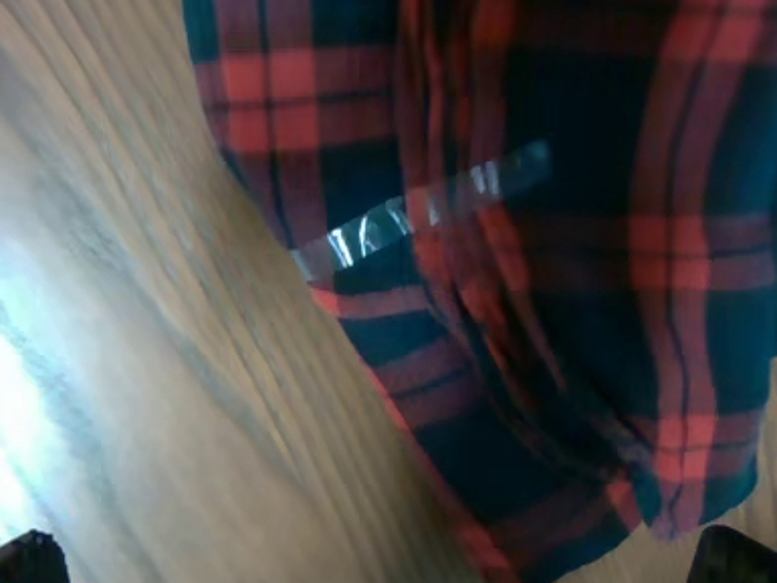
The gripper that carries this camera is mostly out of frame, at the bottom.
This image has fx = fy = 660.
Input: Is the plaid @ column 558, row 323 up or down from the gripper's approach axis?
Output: Down
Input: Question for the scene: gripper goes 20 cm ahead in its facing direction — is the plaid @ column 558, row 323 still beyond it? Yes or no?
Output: No
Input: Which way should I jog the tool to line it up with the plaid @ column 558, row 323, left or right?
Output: right
